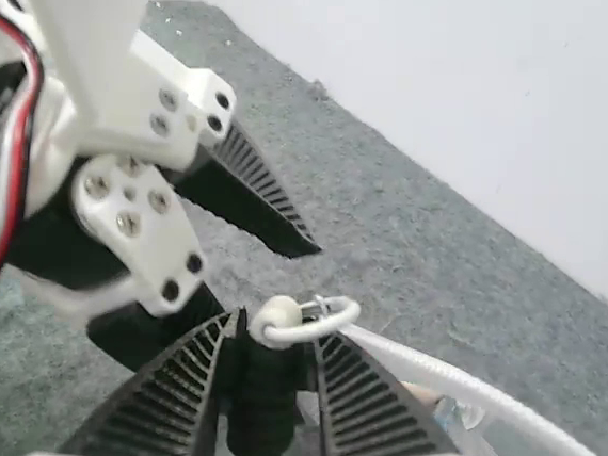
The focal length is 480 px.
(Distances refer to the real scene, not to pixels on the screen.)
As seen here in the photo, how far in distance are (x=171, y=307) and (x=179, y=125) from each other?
4.8 centimetres

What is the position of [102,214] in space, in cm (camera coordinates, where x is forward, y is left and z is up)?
(10.8, 4.5, 0.3)

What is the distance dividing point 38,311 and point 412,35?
42.2 centimetres

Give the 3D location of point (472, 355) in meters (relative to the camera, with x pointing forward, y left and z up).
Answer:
(0.369, -0.129, -0.098)

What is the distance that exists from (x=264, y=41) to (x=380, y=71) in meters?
0.187

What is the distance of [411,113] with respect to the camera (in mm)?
525

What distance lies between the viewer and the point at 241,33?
67.1 cm

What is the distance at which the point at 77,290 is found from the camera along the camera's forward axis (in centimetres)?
12.2

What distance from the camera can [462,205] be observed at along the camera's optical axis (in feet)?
1.700

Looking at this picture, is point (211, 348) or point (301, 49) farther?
point (301, 49)

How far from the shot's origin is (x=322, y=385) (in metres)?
0.101

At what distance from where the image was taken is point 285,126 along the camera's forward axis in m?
0.534

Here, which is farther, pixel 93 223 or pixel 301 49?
pixel 301 49

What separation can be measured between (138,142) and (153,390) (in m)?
0.055

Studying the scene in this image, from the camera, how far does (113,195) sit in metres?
0.111

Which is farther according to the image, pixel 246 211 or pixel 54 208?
pixel 246 211

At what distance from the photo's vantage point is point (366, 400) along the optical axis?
9.4 cm

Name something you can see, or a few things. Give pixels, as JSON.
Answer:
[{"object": "ring", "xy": [309, 318]}]
